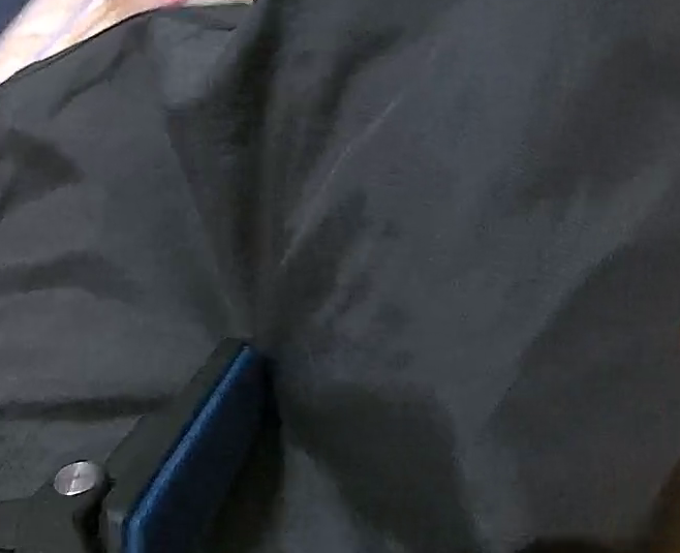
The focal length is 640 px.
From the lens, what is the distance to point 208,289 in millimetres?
153

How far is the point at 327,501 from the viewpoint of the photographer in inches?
4.53

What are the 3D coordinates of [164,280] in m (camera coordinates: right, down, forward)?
(-0.045, 0.002, 0.157)

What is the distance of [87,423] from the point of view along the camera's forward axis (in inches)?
5.77

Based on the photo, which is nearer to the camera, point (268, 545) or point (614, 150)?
point (614, 150)

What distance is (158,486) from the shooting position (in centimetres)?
8.3

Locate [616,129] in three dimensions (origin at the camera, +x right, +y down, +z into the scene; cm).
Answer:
(4.3, -2.3, 9.1)

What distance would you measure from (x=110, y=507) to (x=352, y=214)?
0.066 m

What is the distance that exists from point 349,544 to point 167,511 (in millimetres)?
39

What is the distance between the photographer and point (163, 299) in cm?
15.6

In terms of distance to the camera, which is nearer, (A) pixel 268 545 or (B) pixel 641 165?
(B) pixel 641 165

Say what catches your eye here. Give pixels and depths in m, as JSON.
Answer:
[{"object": "jacket", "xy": [519, 58], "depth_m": 0.098}]

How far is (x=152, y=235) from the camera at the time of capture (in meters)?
0.162

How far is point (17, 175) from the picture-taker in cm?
19.0

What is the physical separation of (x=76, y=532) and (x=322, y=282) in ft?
0.212

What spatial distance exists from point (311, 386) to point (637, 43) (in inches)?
3.27

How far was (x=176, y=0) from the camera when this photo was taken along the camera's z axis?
0.319 metres
